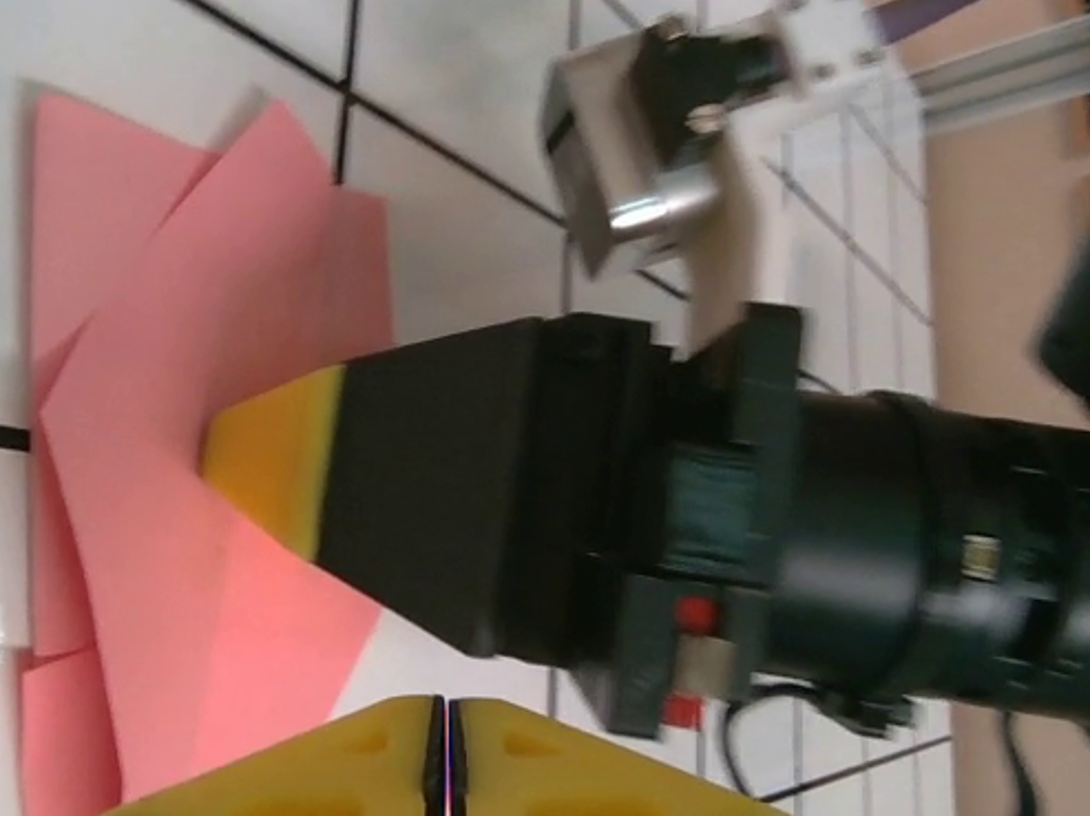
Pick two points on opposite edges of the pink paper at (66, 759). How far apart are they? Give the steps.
Physical size ~ 1.6 cm
Edges: (22, 764), (116, 754)
Apparent size = sqrt((116 - 22)**2 + (764 - 754)**2) = 95 px
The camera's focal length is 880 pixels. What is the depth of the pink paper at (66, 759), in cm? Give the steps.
Depth = focal length * physical size / apparent size = 880 * 1.6 / 95 = 14.8 cm
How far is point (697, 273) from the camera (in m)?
0.173
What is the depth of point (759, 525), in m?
0.124
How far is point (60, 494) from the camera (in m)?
0.157
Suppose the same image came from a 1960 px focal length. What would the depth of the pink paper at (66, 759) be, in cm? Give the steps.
Depth = focal length * physical size / apparent size = 1960 * 1.6 / 95 = 33.0 cm
